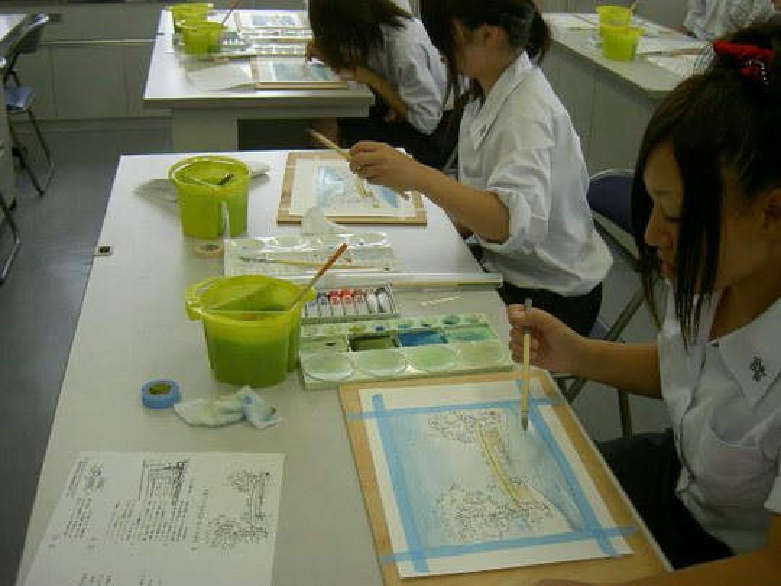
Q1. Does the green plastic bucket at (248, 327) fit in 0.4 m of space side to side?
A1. Yep

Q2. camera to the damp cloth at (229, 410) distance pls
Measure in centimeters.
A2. 160.1

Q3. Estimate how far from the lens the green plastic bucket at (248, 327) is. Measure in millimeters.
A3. 1618

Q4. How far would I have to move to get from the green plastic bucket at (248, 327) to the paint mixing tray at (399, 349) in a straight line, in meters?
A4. 0.238

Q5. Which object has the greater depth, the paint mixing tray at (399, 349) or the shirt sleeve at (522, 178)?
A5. shirt sleeve

